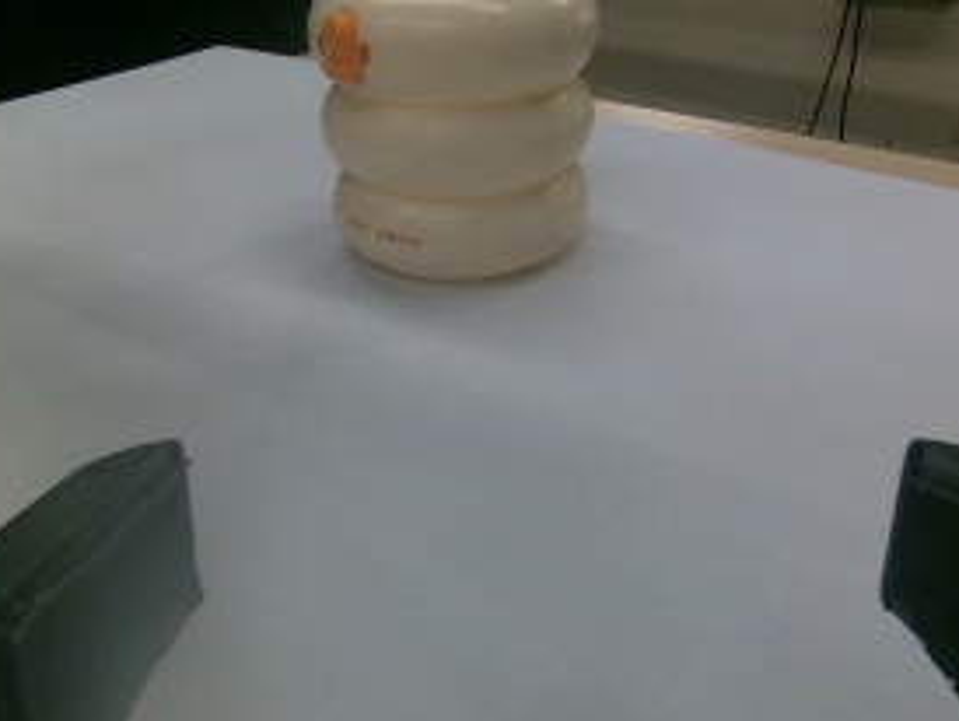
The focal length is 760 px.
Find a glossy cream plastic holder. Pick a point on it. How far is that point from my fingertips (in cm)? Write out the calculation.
Where the fingertips would meet: at (527, 462), depth ~ 11.2 cm
Glossy cream plastic holder: at (460, 148), depth ~ 25.4 cm
Ahead = object depth - fingertip depth = 25.4 - 11.2 = 14.2 cm
Right of the fingertips ~ -1.1 cm
Down from the fingertips ~ -9.7 cm
Distance = sqrt(ahead**2 + right**2 + down**2) = sqrt(14.2**2 + (-1.1)**2 + (-9.7)**2) = 17.2 cm
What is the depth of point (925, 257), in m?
0.294
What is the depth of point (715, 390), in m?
0.231
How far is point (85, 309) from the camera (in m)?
0.283
